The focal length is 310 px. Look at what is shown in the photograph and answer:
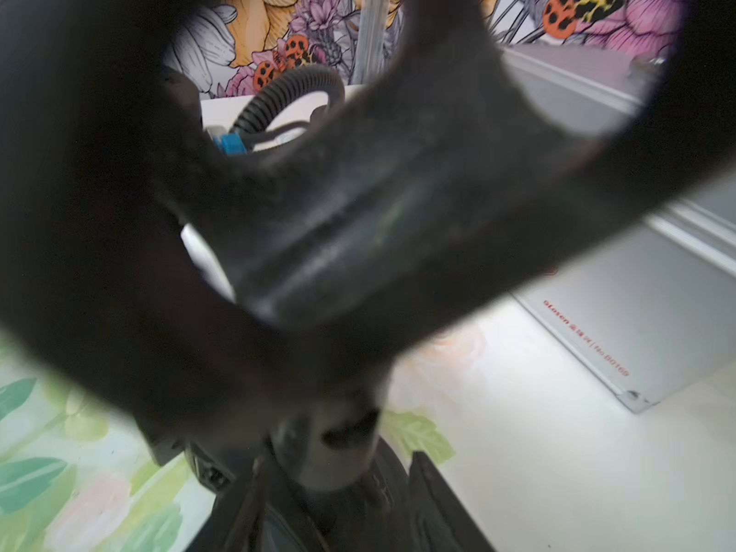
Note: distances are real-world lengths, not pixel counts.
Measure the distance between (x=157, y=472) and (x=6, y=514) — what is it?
7.1 centimetres

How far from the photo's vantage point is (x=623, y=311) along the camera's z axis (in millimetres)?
242

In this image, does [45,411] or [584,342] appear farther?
[584,342]

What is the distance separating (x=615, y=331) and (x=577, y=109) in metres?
0.153

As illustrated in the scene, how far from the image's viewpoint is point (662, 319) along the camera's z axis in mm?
225

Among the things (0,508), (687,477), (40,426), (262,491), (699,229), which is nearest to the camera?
(262,491)

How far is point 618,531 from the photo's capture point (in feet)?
0.641

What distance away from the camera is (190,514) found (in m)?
0.155

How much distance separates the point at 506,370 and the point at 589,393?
0.065 meters

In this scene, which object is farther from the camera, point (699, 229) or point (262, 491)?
point (699, 229)

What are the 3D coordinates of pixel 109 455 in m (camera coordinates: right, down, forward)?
(-0.153, 0.099, 0.164)

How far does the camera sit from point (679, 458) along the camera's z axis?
23.6 centimetres

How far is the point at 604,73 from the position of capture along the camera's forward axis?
9.88 inches

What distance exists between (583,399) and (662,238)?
119 millimetres

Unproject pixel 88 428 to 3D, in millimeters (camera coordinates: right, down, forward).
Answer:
(-172, 87, 170)

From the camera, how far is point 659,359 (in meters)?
0.232

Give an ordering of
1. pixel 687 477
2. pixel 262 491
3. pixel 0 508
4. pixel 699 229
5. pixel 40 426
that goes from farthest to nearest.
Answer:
pixel 687 477 → pixel 699 229 → pixel 40 426 → pixel 0 508 → pixel 262 491

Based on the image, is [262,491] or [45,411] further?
[45,411]

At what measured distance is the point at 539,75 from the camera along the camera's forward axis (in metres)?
0.253

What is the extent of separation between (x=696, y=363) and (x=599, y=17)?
40.4cm

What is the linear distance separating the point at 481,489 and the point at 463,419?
4.0cm

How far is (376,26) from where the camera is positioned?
668 mm

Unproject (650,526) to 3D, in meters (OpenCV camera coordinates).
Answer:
(0.171, 0.143, 0.201)
